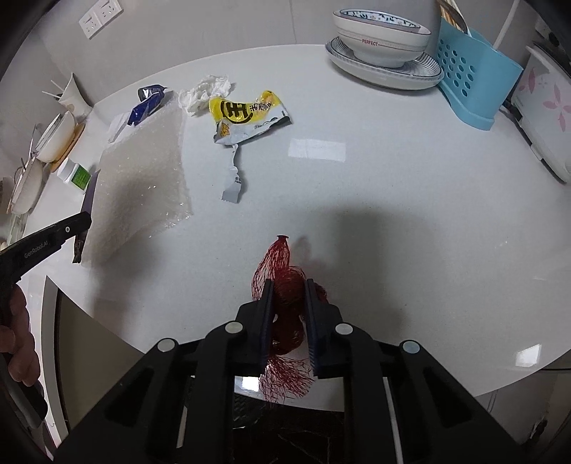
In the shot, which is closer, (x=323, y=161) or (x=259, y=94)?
(x=323, y=161)

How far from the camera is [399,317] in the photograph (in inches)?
5.70

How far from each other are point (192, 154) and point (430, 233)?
0.864ft

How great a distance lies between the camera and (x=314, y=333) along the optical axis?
0.240 feet

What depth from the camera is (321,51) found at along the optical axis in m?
0.303

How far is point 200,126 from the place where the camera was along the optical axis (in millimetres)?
249

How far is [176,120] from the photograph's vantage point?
10.40 inches

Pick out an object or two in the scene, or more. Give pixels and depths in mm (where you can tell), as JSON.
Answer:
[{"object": "white socket plate", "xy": [100, 18]}, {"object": "white table", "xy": [392, 199], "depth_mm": 180}]

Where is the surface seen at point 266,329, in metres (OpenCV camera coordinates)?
(-0.009, 0.036, 0.076)

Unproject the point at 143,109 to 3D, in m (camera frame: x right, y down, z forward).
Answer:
(-0.253, -0.213, 0.272)

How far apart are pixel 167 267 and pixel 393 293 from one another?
19.7 centimetres

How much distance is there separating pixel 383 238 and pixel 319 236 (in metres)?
0.053

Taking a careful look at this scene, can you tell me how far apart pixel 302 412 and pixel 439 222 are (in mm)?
197

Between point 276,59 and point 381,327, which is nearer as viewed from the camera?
point 381,327

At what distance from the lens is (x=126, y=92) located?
38.6 centimetres

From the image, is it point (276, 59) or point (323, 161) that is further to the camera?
point (276, 59)

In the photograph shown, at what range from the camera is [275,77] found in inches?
10.78

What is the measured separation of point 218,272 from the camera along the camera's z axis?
174mm
